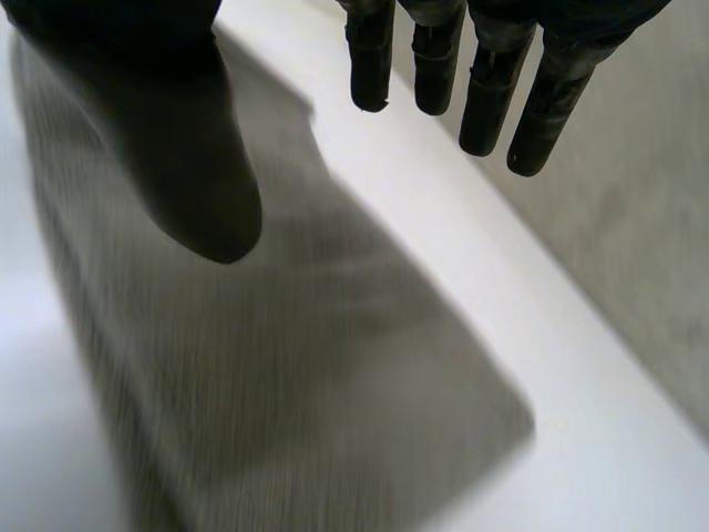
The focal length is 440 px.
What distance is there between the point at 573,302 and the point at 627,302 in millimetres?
81

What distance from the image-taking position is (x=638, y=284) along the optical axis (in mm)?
566

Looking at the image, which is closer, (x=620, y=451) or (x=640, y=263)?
(x=620, y=451)

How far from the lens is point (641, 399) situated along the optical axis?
49.5 centimetres

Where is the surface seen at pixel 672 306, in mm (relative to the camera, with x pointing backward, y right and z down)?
(-542, 404, 55)

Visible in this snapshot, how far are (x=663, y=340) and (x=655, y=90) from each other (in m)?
0.317

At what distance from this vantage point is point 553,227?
2.091ft

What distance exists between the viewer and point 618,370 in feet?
1.676

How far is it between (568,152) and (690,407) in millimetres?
362

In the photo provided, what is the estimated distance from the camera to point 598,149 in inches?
23.31

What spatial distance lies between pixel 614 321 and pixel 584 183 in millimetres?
194

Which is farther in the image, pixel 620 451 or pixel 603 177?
pixel 603 177

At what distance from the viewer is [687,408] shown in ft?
1.753

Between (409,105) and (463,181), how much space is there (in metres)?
0.176

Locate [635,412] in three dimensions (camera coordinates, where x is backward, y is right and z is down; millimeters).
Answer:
(-465, 307, 162)

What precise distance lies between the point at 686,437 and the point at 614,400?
0.422 ft

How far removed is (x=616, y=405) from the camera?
17.79 inches

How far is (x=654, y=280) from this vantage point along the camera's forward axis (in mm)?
555

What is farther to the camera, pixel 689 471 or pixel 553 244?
pixel 553 244

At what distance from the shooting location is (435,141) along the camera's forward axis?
2.126 ft

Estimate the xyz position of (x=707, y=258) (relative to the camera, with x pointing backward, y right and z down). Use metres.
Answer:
(-0.517, 0.427, -0.004)
